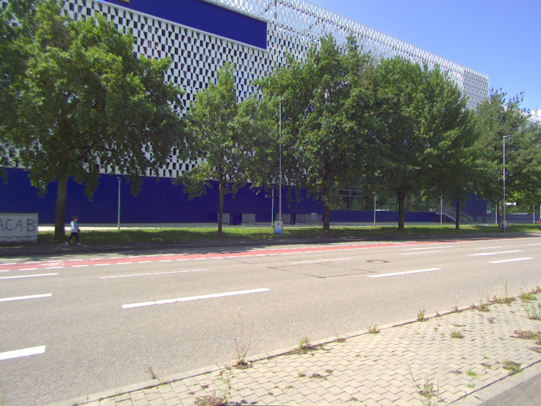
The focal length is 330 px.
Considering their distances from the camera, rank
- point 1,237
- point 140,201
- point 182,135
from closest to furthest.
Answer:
1. point 1,237
2. point 182,135
3. point 140,201

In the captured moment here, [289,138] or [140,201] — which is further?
[140,201]

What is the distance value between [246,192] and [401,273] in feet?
107

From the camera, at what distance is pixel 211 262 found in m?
11.2

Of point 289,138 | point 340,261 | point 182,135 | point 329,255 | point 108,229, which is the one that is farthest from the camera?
point 289,138

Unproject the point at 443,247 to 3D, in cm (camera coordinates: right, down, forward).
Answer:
(872, 215, 1720)

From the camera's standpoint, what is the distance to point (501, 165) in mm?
41791

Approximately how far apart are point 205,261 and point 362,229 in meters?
25.2

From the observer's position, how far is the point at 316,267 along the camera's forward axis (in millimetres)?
9908

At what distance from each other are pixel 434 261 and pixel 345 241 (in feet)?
33.6

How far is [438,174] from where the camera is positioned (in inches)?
1400

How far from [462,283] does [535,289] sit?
4.92 feet

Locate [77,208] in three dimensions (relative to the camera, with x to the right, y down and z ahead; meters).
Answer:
(-18.33, 0.53, 30.89)

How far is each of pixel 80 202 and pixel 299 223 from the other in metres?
22.7

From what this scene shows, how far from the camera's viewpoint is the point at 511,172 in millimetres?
48567

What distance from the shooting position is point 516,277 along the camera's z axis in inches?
325

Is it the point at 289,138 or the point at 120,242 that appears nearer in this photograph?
the point at 120,242

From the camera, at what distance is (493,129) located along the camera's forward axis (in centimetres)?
4341

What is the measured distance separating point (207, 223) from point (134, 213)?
294 inches

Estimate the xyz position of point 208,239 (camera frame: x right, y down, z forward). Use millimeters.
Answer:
(-3946, 2209, 21062)

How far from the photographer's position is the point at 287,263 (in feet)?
36.2

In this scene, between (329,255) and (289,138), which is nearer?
(329,255)

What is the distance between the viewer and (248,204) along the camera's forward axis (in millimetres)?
40891
